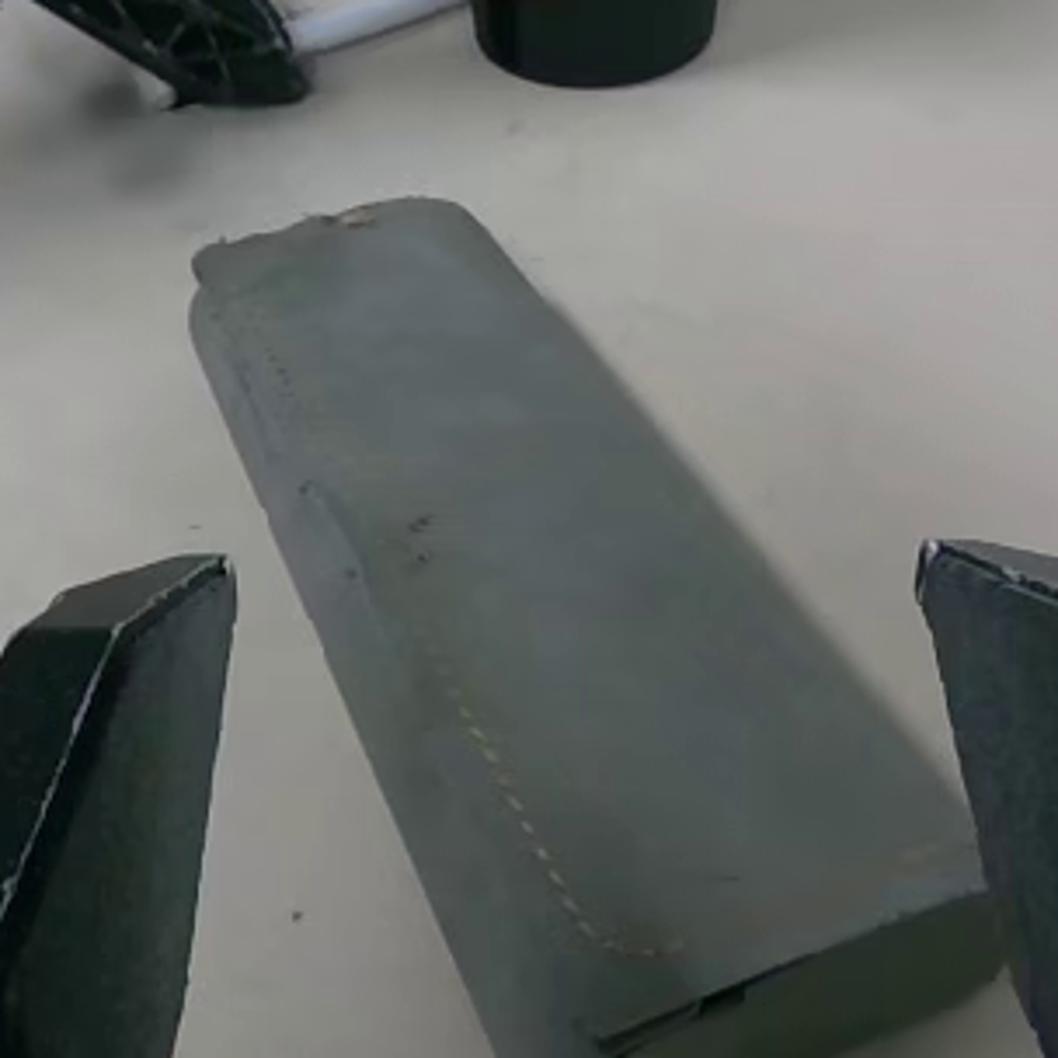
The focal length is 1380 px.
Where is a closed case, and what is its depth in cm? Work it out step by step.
Pixel: (541, 628)
Edges: (357, 727), (758, 550)
Span in pixels = √((758 - 357)² + (727 - 550)²) = 438 px
Real span ≈ 5.5 cm
Distance = focal length · real span / span in pixels = 1380 · 5.5 / 438 = 17.3 cm
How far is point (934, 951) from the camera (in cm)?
14.1
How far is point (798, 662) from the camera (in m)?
0.160
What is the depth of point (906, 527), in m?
0.209
